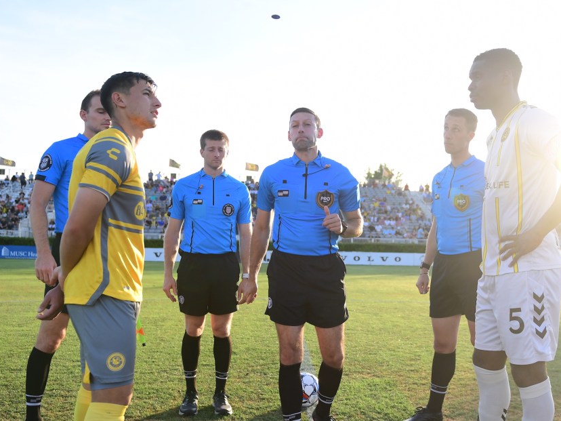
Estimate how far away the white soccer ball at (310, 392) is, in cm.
472.3
